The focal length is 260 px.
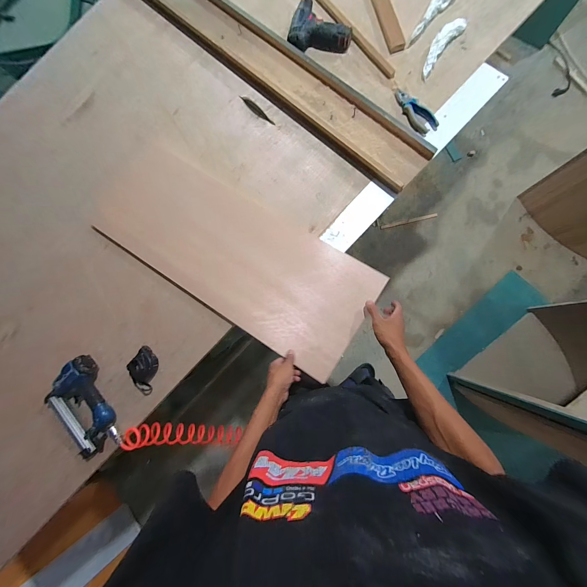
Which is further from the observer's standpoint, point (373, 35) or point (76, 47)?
point (76, 47)

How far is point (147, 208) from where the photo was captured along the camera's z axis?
78.5 centimetres

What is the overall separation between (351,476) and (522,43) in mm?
2355

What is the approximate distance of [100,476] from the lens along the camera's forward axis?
1.45 m

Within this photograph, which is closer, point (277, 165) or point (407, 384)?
point (407, 384)

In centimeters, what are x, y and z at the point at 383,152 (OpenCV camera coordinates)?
(24.8, -38.8, 71.5)

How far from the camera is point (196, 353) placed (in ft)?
2.34

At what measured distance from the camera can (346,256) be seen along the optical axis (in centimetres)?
69.2

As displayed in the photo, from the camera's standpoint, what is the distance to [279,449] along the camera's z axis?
35.0 centimetres

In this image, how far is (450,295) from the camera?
4.625 ft

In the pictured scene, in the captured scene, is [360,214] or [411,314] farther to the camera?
[411,314]

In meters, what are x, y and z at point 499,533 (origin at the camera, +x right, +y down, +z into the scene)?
(0.173, 0.201, 0.217)

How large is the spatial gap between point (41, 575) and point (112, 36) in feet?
7.62

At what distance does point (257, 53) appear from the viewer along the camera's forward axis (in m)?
0.80

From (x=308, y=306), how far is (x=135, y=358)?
18.98 inches

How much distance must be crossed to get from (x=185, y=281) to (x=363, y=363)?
1.05 m

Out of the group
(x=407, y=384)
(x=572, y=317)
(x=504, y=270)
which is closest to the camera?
(x=407, y=384)

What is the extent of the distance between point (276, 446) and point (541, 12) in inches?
94.10

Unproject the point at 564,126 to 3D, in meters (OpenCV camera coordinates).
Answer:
(1.474, -0.912, 1.411)

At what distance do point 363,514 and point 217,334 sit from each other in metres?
0.56

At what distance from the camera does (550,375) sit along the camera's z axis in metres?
1.33

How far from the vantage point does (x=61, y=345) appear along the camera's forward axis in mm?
796

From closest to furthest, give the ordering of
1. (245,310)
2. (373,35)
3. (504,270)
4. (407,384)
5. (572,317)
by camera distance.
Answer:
(407,384), (245,310), (373,35), (572,317), (504,270)
